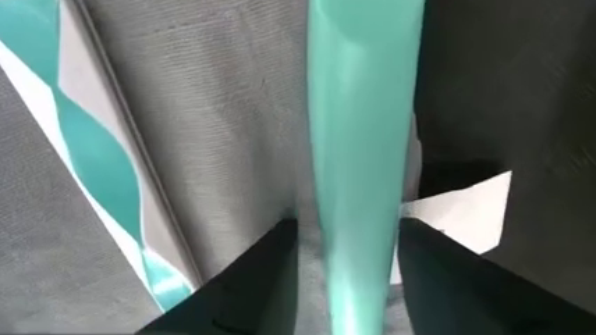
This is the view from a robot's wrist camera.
So how far away from us is the spot at (148, 245) in this picture? A rough figure will do. Don't use digits.
Answer: Ten centimetres
How far apart are the spot at (114, 262) and the spot at (592, 141) in real space, point to point? A rough figure will do. Don't use digits.
Answer: Twelve centimetres
In three-dimensional space, how far apart are the spot at (31, 46) and the spot at (162, 195)? A rough figure will do. Don't use digits.
Answer: Four centimetres
How far is the spot at (31, 46) from where the picture was taken? A rough figure will do. Don't use digits.
Answer: Eight centimetres
Guess how far the spot at (348, 288) is from the lens. A rough figure will do. Don't use digits.
Answer: Ten centimetres
What's the distance to the spot at (592, 141) from the camera position? A rough figure will do. Don't use digits.
Answer: Eleven centimetres
how far away is the spot at (191, 263) from the camera in this shot
A rough figure will do. Don't use digits.
Answer: Eleven centimetres
